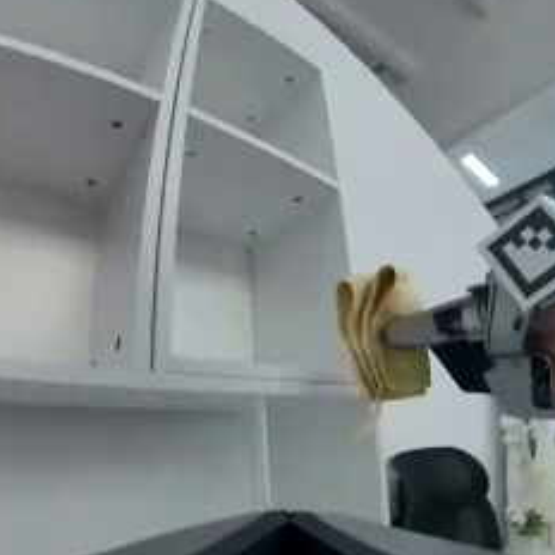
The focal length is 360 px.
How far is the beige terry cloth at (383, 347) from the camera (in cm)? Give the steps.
Physical span ≈ 12.2 cm
Opposite edges: (375, 275), (390, 398)
Span in pixels = √((390 - 375)² + (398 - 275)²) = 124 px
Depth = focal length × physical span / span in pixels = 360 × 12.2 / 124 = 35.4 cm
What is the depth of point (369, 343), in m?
0.34
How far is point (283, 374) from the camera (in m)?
0.38
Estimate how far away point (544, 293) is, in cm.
21.9
